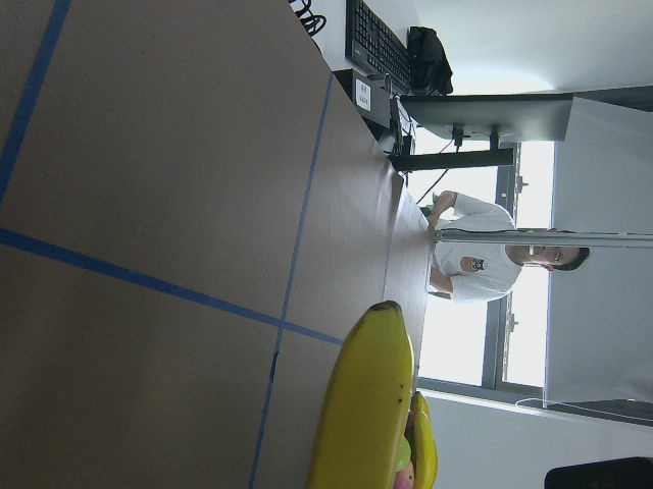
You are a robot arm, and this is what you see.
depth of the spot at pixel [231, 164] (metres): 0.526
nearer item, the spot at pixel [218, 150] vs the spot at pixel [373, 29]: spot at pixel [218, 150]
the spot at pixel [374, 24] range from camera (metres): 1.153
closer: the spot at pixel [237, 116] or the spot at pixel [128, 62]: spot at pixel [128, 62]
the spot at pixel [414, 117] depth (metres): 1.064
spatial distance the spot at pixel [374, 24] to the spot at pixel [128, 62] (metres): 0.897
